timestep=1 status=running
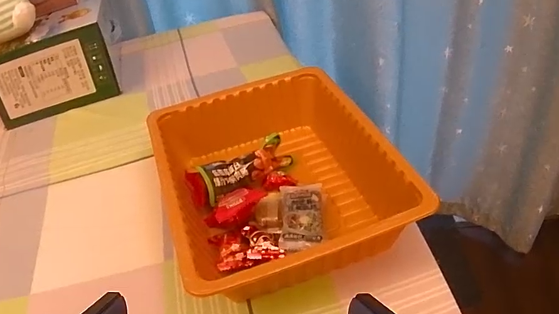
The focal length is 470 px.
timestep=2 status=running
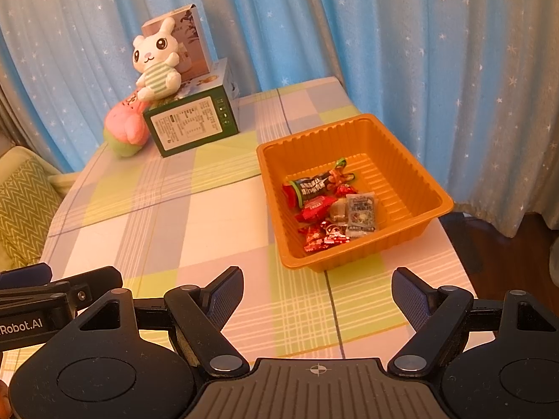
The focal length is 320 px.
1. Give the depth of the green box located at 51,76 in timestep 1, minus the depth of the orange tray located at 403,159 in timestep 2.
8.7 inches
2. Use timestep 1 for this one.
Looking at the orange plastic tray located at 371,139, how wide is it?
8.7 inches
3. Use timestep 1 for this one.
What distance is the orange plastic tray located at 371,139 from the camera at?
17.5 inches
